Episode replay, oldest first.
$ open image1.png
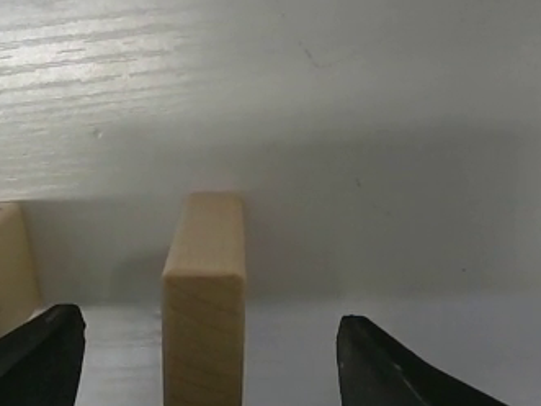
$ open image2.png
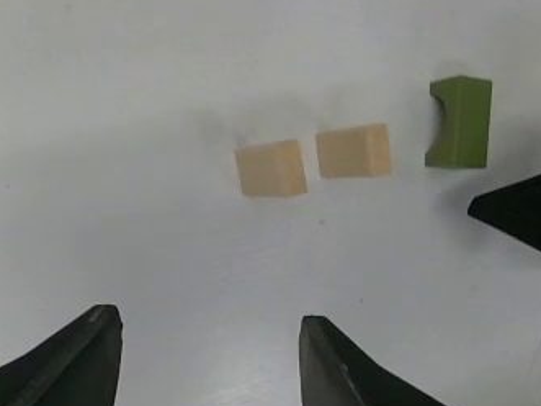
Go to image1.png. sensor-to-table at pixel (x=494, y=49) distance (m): 0.161
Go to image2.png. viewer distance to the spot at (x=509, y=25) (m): 0.496
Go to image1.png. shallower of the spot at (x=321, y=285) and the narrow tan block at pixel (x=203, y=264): narrow tan block at pixel (x=203, y=264)
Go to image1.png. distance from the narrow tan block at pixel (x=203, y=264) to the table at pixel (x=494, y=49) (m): 0.095
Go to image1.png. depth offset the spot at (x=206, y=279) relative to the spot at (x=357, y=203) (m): -0.060
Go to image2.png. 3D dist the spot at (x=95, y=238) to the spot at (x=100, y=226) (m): 0.007
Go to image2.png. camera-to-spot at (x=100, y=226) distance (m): 0.366
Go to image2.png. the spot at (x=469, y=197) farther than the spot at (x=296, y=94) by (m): 0.064
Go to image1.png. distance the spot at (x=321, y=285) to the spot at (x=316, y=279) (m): 0.002
